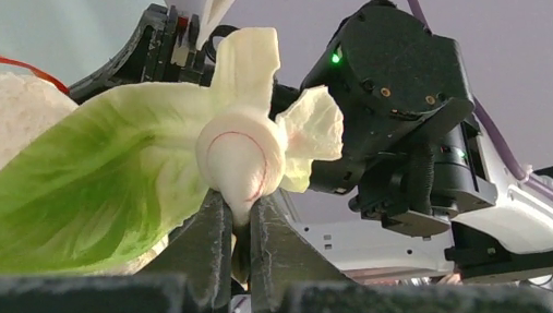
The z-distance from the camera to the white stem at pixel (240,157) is 12.2 centimetres.
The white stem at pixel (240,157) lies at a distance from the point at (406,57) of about 12.0 centimetres.
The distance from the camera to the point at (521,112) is 74.9 centimetres.
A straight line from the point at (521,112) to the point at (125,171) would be 74.3 centimetres long.
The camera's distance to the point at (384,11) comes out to 21.6 centimetres.
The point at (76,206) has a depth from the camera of 14.5 centimetres.
